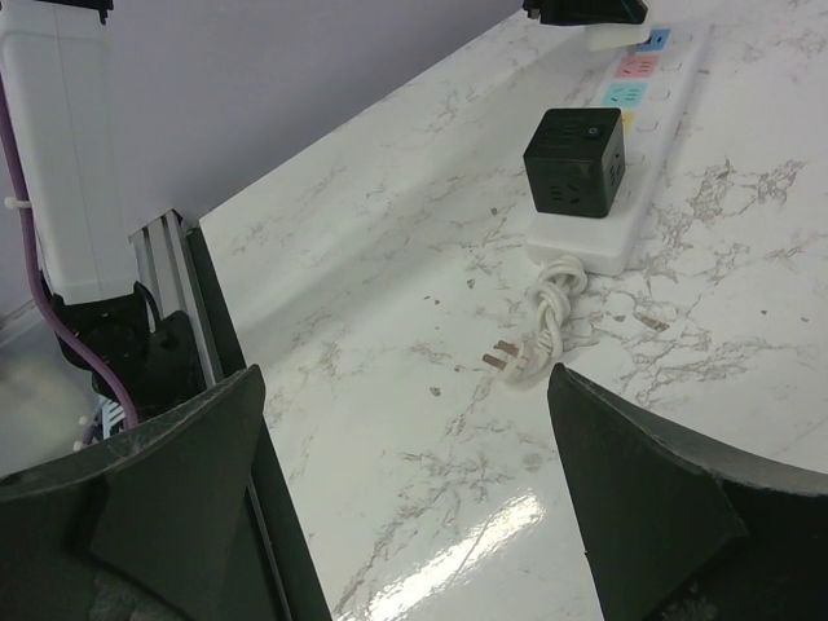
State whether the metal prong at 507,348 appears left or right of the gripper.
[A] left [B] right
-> [B] right
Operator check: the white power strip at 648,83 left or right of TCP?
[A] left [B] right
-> [B] right
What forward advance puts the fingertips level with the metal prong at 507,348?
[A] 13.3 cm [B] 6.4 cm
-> [A] 13.3 cm
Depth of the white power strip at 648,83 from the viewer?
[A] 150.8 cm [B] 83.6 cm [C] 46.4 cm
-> [C] 46.4 cm
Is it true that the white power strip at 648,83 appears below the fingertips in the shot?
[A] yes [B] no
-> [B] no
